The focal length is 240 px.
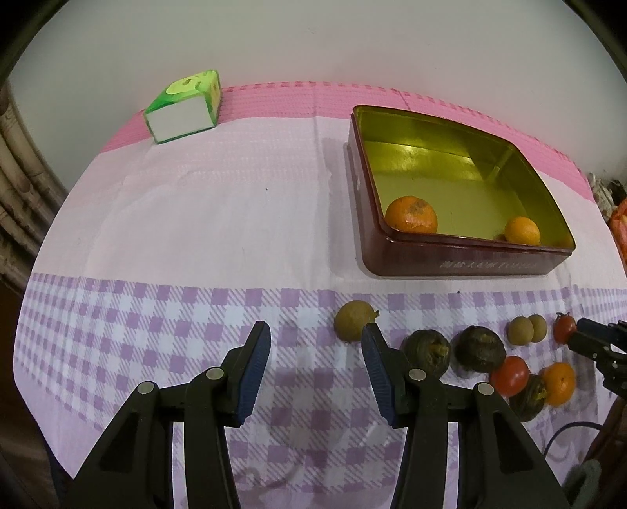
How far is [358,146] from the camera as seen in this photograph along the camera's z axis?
178 mm

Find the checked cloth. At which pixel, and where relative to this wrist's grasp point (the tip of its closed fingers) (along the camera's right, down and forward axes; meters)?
[157, 313], offset (-0.119, 0.002, 0.022)

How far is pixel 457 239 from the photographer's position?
0.132 m

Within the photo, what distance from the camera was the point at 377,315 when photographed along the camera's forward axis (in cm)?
15.4

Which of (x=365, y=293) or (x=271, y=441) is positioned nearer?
(x=271, y=441)

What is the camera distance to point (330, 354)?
0.144 m

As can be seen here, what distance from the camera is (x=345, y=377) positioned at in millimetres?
137

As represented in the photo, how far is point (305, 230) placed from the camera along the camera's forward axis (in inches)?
7.46

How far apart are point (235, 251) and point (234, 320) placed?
54 mm

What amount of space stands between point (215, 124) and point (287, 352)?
1.010 feet

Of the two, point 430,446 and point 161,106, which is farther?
point 161,106

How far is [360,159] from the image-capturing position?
17.1 centimetres

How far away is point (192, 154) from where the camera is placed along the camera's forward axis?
0.244 metres

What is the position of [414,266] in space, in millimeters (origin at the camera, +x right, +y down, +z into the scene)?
(68, 1, 156)

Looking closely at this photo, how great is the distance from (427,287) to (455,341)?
0.152 ft

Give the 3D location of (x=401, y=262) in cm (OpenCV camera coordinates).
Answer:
(5.8, -0.2, 15.3)

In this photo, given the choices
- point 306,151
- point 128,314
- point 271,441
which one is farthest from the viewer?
point 306,151

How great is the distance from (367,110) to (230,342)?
25.1cm
